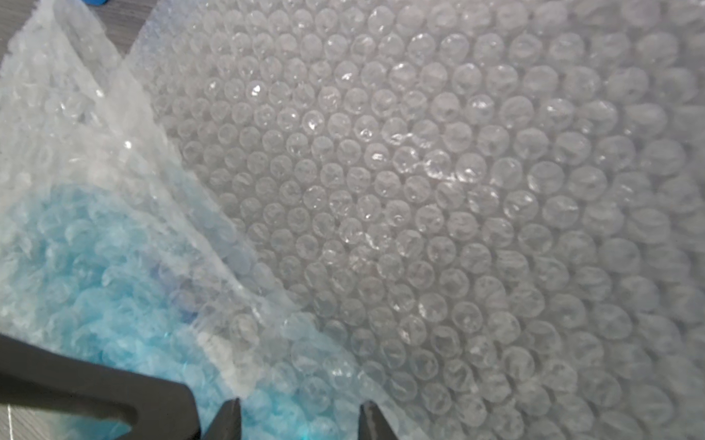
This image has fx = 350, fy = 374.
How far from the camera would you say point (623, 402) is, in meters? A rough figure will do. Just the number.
0.11
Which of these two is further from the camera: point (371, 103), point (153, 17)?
point (153, 17)
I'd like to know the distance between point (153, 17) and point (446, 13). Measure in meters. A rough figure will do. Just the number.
0.14
